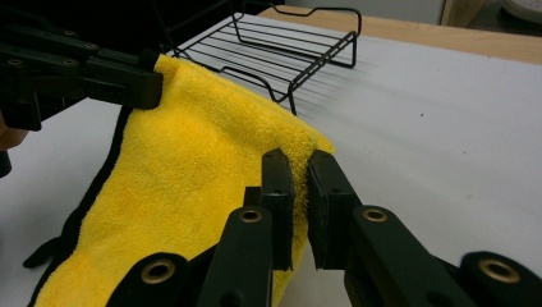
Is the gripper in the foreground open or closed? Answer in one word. Closed
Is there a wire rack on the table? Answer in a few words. Yes, a black one.
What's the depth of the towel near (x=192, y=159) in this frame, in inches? 6.2 inches
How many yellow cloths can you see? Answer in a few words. Just one.
